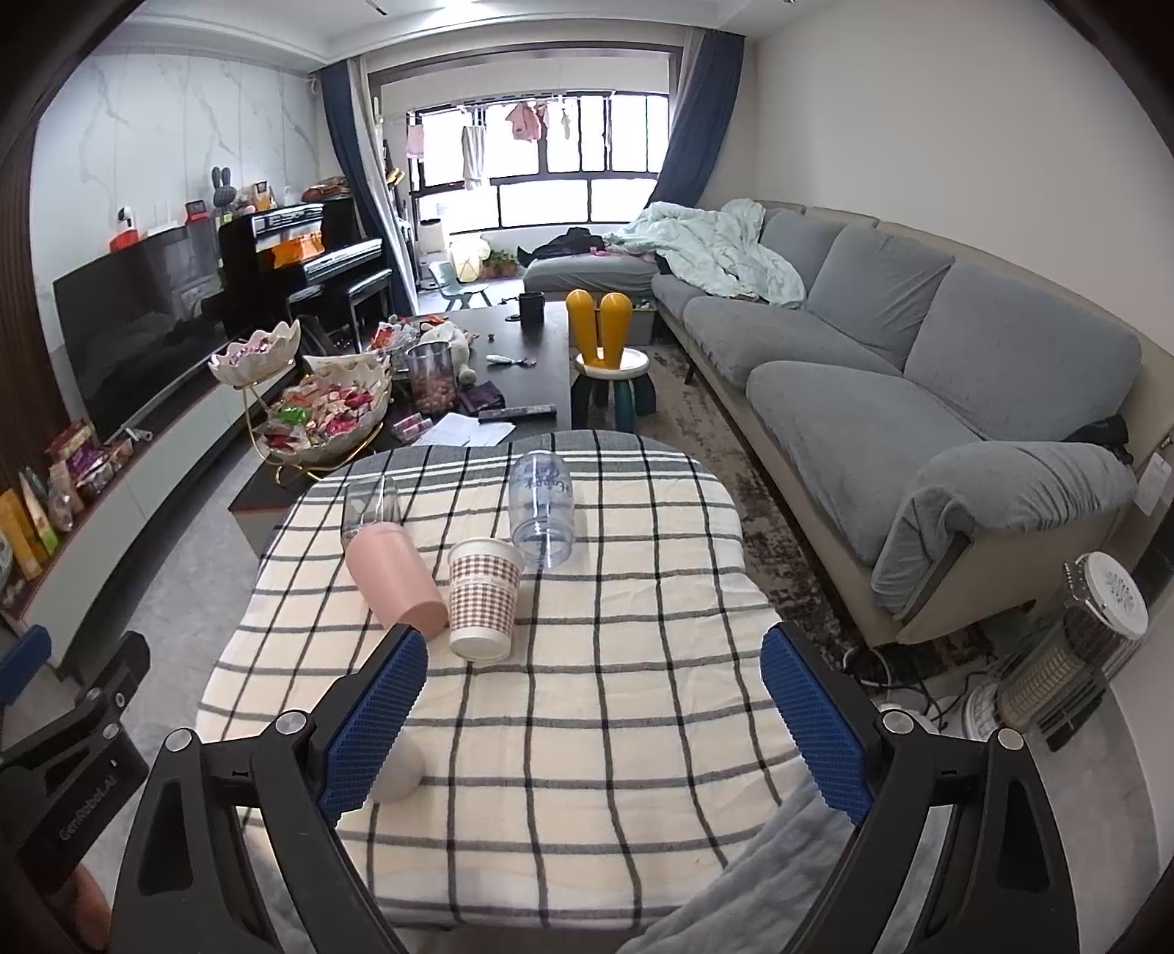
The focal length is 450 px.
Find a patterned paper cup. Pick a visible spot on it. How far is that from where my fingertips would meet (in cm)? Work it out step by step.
Where the fingertips would meet: at (597, 629), depth ≈ 12.9 cm
Patterned paper cup: at (483, 568), depth ≈ 37.5 cm
Ahead = object depth − fingertip depth = 37.5 − 12.9 = 24.6 cm
Right of the fingertips ≈ -9.5 cm
Down from the fingertips ≈ 1.7 cm
Distance = √(ahead² + right² + down²) = √(24.6² + (-9.5)² + 1.7²) = 26.4 cm
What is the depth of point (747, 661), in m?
0.364
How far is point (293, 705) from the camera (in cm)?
31.8
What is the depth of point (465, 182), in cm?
342.6
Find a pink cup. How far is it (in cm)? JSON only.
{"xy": [385, 564], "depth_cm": 37.7}
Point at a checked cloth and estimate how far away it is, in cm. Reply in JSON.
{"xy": [601, 770], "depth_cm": 29.6}
